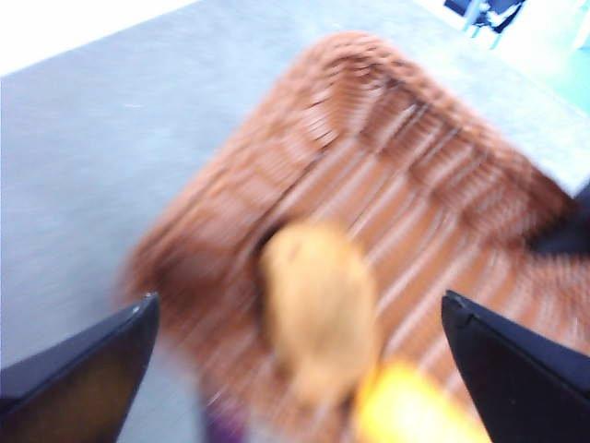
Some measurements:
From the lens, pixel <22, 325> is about 38.6 centimeters away.
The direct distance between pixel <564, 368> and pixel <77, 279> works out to 43.0 centimeters.
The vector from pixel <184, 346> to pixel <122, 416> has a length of 22.2 centimeters.
